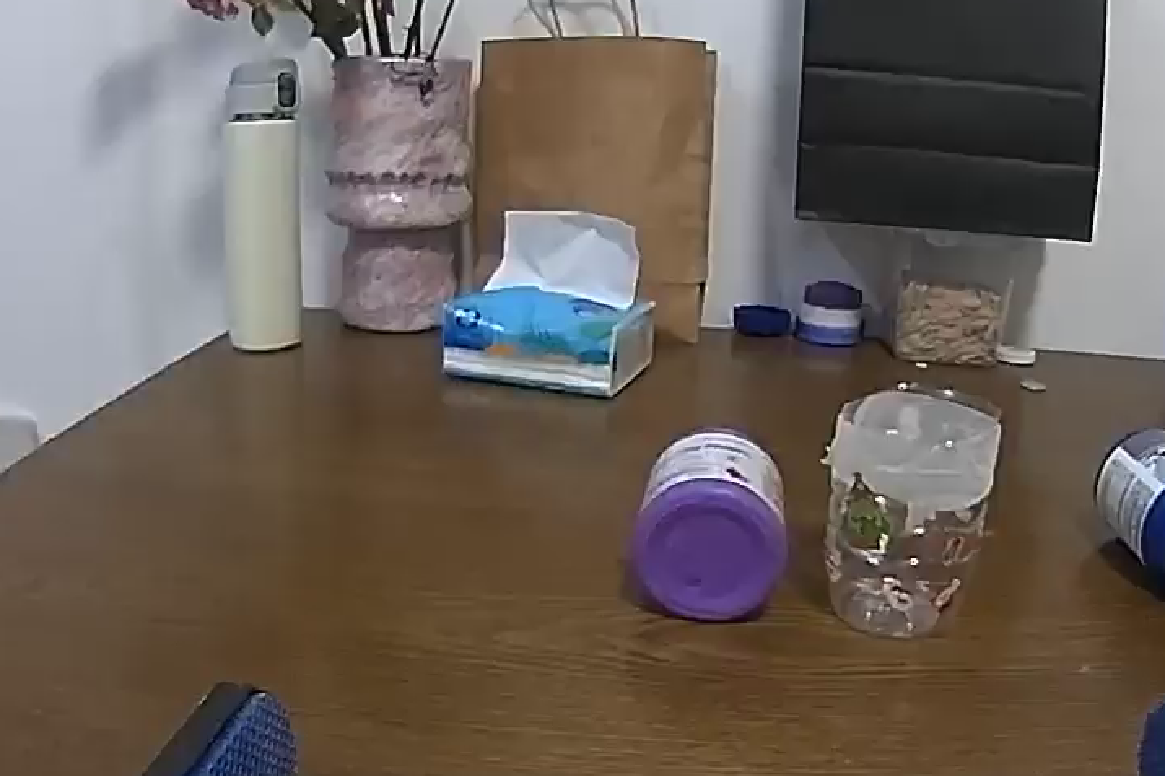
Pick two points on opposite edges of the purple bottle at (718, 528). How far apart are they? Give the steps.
Actual size: about 6.3 cm
Opposite edges: (639, 506), (787, 548)
Size in pixels = sqrt((787 - 639)^2 + (548 - 506)^2) = 154 px
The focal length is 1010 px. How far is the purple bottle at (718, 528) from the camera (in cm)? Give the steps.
Distance = focal length * actual size / size in pixels = 1010 * 6.3 / 154 = 41.3 cm
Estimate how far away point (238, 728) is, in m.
0.090
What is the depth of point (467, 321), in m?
0.705
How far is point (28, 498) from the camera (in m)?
0.458
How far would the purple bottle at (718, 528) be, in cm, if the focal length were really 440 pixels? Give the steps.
Distance = focal length * actual size / size in pixels = 440 * 6.3 / 154 = 18.0 cm
